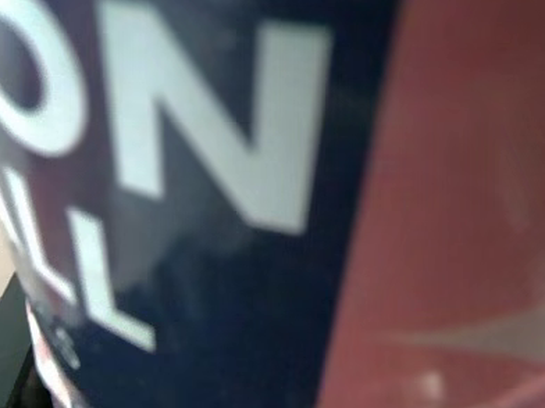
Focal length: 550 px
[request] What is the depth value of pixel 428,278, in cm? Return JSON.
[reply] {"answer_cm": 4.3}
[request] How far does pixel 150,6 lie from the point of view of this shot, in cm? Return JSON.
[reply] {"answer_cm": 3.5}
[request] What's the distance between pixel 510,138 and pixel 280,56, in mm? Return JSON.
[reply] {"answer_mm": 17}
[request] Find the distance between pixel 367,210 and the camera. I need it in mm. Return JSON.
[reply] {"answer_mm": 40}
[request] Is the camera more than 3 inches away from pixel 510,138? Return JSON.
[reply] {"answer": false}
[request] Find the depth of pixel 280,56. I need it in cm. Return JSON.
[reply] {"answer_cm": 3.6}
